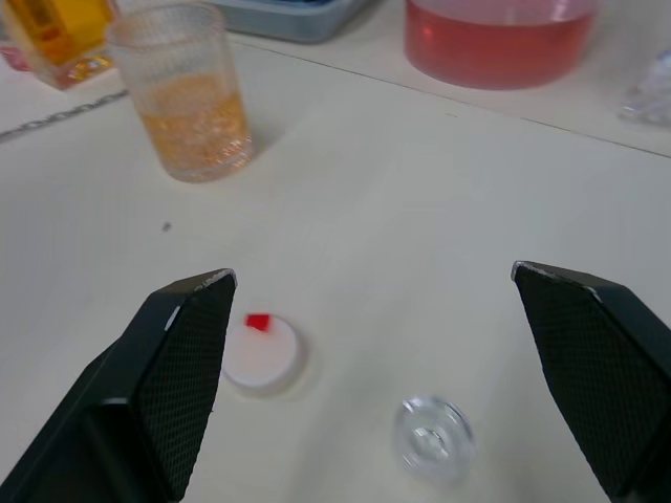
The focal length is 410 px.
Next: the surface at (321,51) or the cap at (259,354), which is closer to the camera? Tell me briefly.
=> The cap at (259,354), it seems.
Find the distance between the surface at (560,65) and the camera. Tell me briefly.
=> 0.348 meters from the camera.
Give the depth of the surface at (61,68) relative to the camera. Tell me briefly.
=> Depth: 0.375 meters.
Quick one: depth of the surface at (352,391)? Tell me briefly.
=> Estimated at 0.178 meters.
